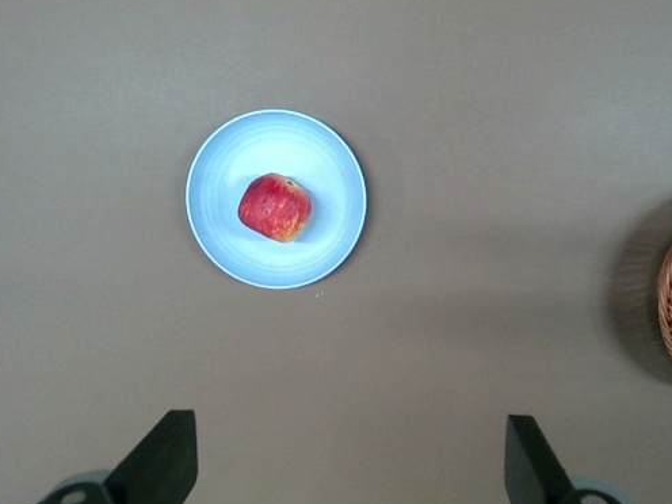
the apple at (277, 203) lateral offset from jaws ... Left: 10.0 centimetres.
the apple at (277, 203) depth (from camera) ... 53.4 centimetres.
